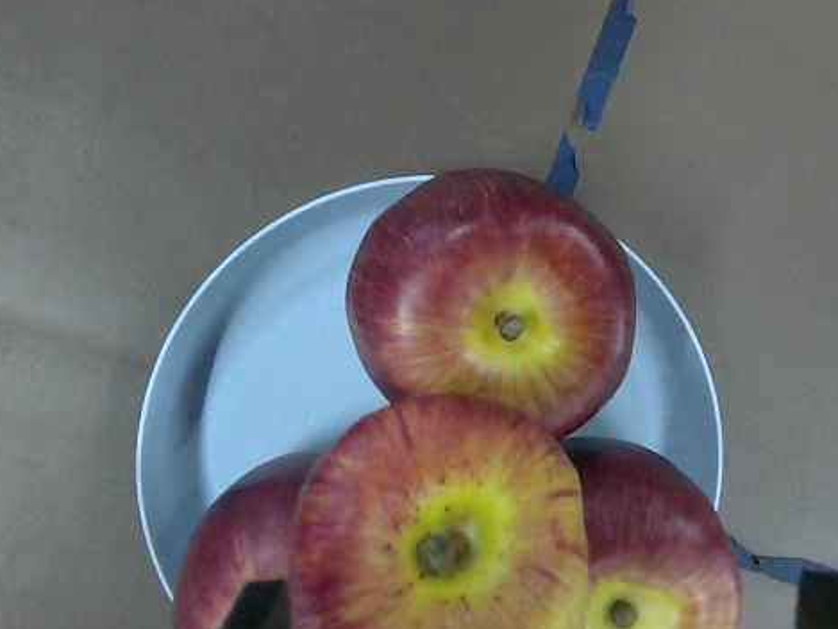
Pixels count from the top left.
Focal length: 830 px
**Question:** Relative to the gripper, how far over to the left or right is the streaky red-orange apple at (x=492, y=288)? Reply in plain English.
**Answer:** Should be 0.9 cm to the left.

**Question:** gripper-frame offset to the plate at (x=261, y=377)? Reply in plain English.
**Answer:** Shift 8.2 cm to the left, 2.1 cm up and 10.7 cm forward.

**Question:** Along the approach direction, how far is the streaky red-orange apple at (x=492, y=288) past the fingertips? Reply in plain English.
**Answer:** 4.6 cm or so.

